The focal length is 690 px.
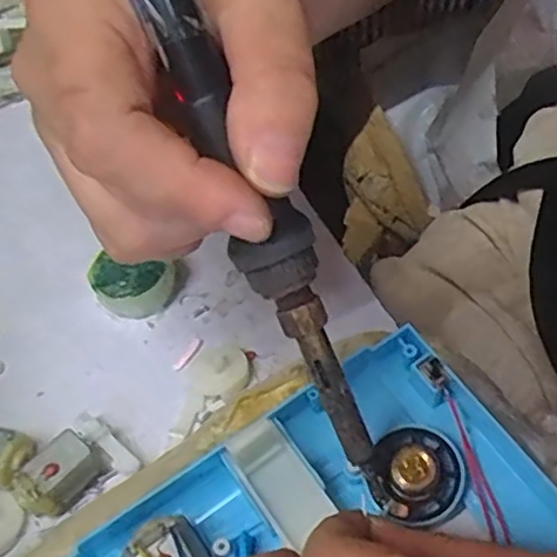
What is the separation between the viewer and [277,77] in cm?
16.8

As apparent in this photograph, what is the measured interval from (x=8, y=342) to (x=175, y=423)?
0.267 ft

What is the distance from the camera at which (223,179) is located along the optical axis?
0.549ft

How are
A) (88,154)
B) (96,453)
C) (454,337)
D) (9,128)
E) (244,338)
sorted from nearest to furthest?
(88,154)
(96,453)
(244,338)
(454,337)
(9,128)

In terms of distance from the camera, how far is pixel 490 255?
36.1 centimetres

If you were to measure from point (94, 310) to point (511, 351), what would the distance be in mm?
192

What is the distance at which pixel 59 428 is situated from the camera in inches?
10.90

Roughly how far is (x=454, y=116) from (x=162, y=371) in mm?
322

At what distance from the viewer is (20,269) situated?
0.322 metres

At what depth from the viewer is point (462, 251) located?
1.212ft

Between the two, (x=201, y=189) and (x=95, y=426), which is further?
(x=95, y=426)

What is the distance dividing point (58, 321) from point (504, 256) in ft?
0.716

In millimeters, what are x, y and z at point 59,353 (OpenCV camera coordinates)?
(-87, 30, 295)

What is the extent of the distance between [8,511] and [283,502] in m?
0.104

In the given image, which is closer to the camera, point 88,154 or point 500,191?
point 88,154

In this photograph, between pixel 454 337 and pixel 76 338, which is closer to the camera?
pixel 76 338

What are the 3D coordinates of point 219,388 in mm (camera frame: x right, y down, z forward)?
(-22, 42, 275)

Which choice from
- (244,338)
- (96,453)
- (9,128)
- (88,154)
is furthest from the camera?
(9,128)

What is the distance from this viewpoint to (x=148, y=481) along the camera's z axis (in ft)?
0.716

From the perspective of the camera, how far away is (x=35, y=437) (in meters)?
0.275

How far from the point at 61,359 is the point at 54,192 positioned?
96 mm

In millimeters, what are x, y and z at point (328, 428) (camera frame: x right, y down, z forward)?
(17, 49, 225)

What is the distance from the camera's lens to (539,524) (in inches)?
7.90
